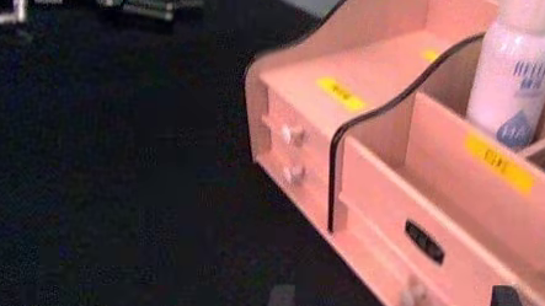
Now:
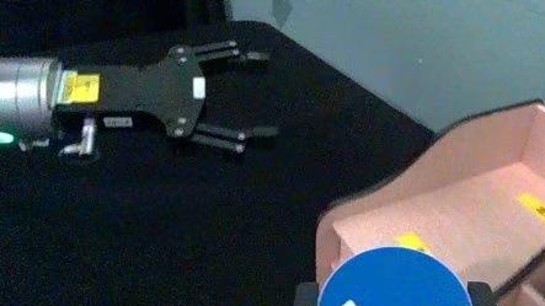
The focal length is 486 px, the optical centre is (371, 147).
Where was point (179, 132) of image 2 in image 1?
[109, 1]
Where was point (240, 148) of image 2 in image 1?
[169, 16]
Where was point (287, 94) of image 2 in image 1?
[214, 9]
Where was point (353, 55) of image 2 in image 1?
out of view
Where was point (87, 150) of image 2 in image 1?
[20, 19]
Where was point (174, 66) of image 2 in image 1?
out of view
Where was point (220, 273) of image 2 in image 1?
[165, 145]
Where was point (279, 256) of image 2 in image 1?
[218, 130]
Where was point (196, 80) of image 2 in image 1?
out of view
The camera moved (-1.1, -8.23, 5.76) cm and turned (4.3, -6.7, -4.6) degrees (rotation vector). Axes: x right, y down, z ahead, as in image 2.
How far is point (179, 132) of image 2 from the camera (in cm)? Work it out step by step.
Match in image 1: (109, 1)
Lens distortion: small
Corrected for the turn = (109, 1) rotated by (-4.3, 6.7, 4.6) degrees = (193, 30)
Parallax in y = 30 - 132 = -102 px
Pixels from centre = 30 - 147 = -117 px
Depth = (focal length * move down - pixels from centre * move ahead) / parallax = (486 * (-8.23) - (-117) * 5.76) / (-102) = (-3999.78 - (-673.92)) / (-102) = -3325.86 / (-102) = 32.6 cm
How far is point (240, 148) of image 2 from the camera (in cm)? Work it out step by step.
Match in image 1: (169, 16)
Lens distortion: small
Corrected for the turn = (169, 16) rotated by (-4.3, 6.7, 4.6) degrees = (245, 46)
Parallax in y = 46 - 148 = -102 px
Pixels from centre = 46 - 147 = -101 px
Depth = (focal length * move down - pixels from centre * move ahead) / parallax = (486 * (-8.23) - (-101) * 5.76) / (-102) = (-3999.78 - (-581.76)) / (-102) = -3418.02 / (-102) = 33.5 cm
